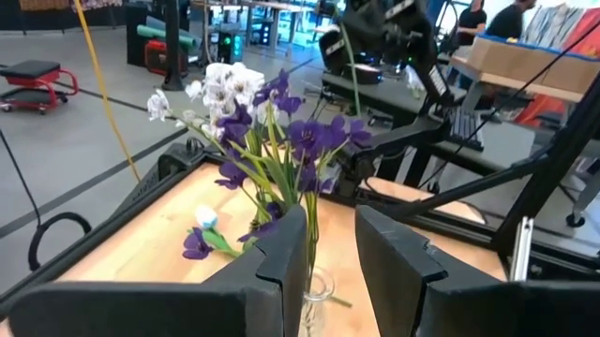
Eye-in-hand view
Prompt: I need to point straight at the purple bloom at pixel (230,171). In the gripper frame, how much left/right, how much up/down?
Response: 69 mm left, 29 mm down

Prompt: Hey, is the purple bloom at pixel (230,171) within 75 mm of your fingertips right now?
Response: nope

